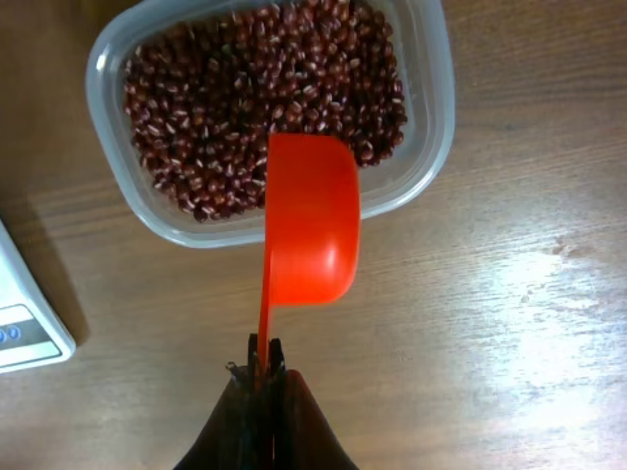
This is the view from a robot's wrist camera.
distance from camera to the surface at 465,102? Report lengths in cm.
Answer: 25.3 cm or so.
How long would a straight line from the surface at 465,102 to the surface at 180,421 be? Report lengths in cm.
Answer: ~33.5 cm
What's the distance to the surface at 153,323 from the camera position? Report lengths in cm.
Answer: It's about 32.5 cm away.
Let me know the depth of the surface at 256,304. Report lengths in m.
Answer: I'd say 0.313 m.
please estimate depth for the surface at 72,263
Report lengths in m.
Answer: I'd say 0.308 m.
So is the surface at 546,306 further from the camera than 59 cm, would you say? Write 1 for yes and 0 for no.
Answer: 0
